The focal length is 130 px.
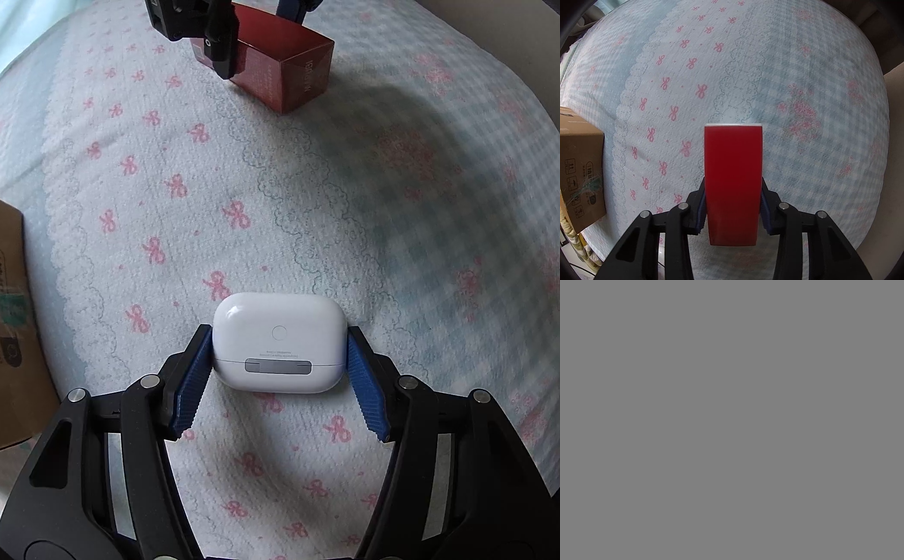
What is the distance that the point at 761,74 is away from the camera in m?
0.113

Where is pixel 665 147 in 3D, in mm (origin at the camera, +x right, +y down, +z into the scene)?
(-67, 0, 121)

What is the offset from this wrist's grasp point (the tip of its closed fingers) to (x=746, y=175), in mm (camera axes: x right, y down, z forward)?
(9, -18, -43)

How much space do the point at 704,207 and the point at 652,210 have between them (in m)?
0.099

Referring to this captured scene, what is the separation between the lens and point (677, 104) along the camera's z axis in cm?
11.8

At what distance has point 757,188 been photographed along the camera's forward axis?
8.6 cm

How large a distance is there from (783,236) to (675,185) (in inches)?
4.33

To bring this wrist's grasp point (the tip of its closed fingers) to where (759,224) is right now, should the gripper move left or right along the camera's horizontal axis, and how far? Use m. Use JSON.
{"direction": "right", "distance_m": 0.029}

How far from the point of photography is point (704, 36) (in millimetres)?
113

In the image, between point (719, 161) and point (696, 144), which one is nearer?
point (719, 161)

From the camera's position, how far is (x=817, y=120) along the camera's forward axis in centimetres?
11.2

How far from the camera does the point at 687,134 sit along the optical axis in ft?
0.393

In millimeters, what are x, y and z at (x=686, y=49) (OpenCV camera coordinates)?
(-52, -112, 114)

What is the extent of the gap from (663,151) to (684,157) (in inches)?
0.96

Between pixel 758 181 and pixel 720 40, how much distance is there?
5.94 inches

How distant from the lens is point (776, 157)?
11.7cm

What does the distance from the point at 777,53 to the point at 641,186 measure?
0.219 m

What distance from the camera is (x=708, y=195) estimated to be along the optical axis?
0.087 meters

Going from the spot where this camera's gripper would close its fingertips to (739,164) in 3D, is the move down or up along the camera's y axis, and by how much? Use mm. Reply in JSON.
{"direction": "up", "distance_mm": 25}

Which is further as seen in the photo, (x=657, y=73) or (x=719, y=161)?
(x=657, y=73)

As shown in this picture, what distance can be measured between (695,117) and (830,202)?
0.178 metres

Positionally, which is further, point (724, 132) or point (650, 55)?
point (650, 55)

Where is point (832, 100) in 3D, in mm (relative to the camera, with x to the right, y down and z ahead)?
(113, -54, 110)

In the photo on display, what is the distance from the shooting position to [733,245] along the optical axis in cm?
8.7

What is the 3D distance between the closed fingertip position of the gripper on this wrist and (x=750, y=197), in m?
0.045
